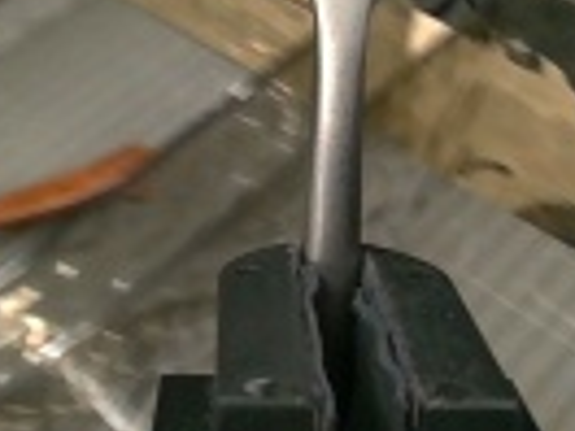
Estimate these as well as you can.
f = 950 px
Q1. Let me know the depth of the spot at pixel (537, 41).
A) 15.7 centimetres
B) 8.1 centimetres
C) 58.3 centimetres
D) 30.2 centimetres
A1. D)

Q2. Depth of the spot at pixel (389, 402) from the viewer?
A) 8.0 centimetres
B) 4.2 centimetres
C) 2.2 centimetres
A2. A)

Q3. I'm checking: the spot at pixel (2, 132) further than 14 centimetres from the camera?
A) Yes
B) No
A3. A)

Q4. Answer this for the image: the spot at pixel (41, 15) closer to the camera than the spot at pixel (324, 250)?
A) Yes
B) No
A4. B)

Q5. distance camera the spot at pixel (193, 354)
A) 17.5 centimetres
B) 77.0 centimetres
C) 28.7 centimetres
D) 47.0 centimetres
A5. C)

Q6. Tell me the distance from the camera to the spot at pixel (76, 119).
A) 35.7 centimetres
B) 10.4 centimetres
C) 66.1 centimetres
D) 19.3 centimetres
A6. A)

